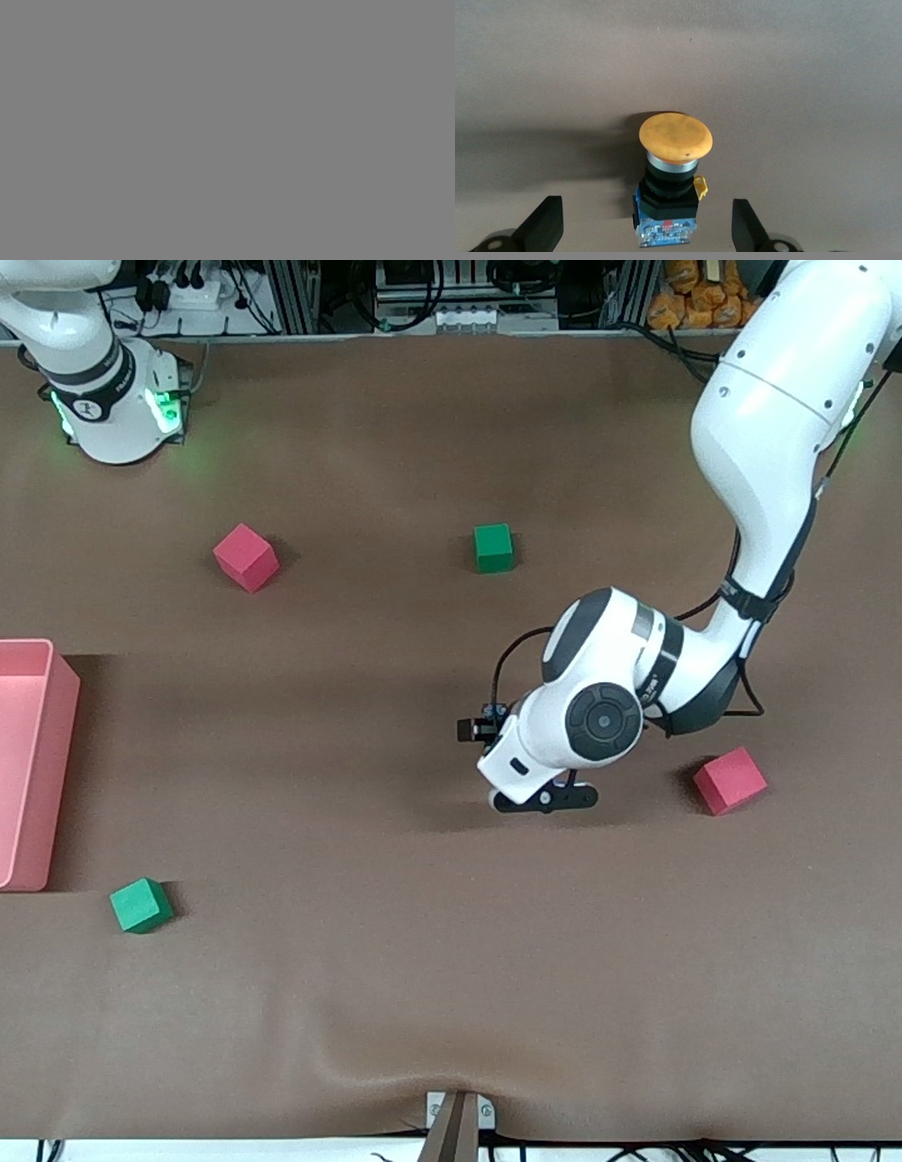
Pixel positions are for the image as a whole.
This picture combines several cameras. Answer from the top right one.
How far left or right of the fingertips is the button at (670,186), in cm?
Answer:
1.2 centimetres right
